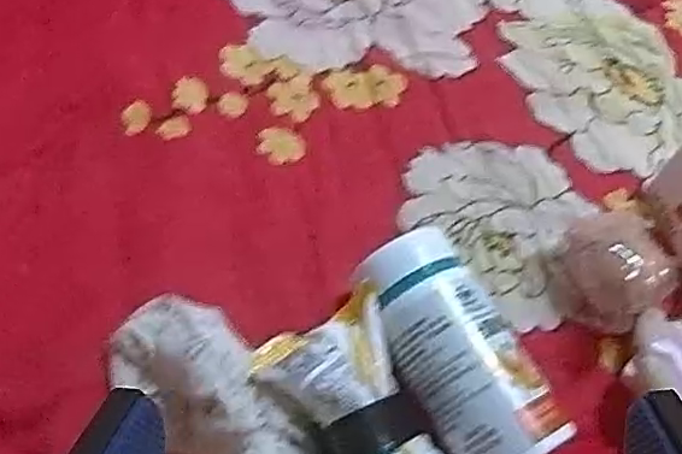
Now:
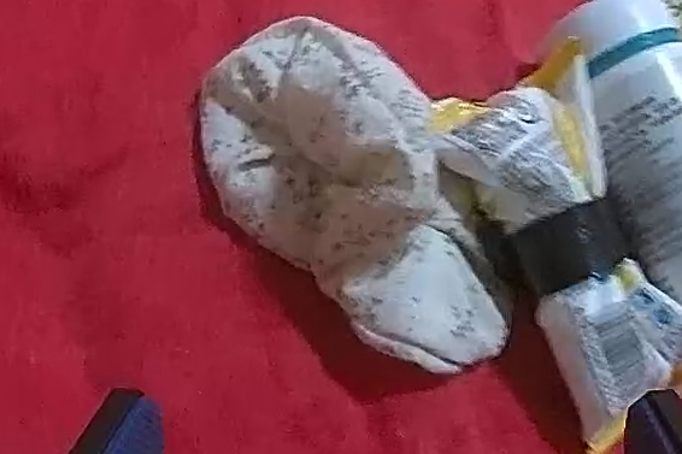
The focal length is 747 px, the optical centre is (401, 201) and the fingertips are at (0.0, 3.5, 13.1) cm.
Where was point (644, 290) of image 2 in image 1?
out of view
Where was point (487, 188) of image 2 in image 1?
[303, 400]
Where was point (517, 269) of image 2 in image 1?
[332, 451]
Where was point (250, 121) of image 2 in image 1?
[141, 369]
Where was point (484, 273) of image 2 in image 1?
out of view
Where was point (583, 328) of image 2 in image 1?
out of view
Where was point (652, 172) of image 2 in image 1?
[431, 371]
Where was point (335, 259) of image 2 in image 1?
out of view
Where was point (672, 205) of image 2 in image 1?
[448, 393]
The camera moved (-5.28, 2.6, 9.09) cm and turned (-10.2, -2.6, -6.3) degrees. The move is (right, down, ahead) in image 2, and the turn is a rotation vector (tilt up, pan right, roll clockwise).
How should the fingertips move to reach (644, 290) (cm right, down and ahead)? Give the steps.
Same point in image 1: out of view, so can't triangulate
Depth ≈ 18.8 cm
Right of the camera ≈ 6.4 cm
Down from the camera ≈ 2.3 cm
From the fingertips = (right, down, depth) − fingertips = (6.4, 2.3, 18.8) − (0.0, 3.5, 13.1) = (6.4, -1.2, 5.7) cm
If I closed now, would that point be between the fingertips? no
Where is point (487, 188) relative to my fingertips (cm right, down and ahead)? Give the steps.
Same point in image 1: (303, 400)
Lens distortion: small
Without the rotation = (303, 400) rotated by (10.2, 2.6, 6.3) degrees = (326, 253)
Disparity in x = 326 − 487 = -161 px
Pixels from centre = 326 − 401 = -75 px
Depth = (focal length × move right − pixels from centre × move ahead) / disparity = (747 × (-5.28) − (-75) × 9.09) / (-161) = (-3944.16 − (-681.75)) / (-161) = -3262.41 / (-161) = 20.3 cm
Right of the camera = (x − centre x) × depth / focal length = (487 − 401) × 20.3 / 747 = 2.3 cm
Down from the camera = (y − centre y) × depth / focal length = (188 − 201) × 20.3 / 747 = -0.4 cm
From the fingertips = (right, down, depth) − fingertips = (2.3, -0.4, 20.3) − (0.0, 3.5, 13.1) = (2.3, -3.9, 7.2) cm
If I closed now, would that point be between the fingertips? no
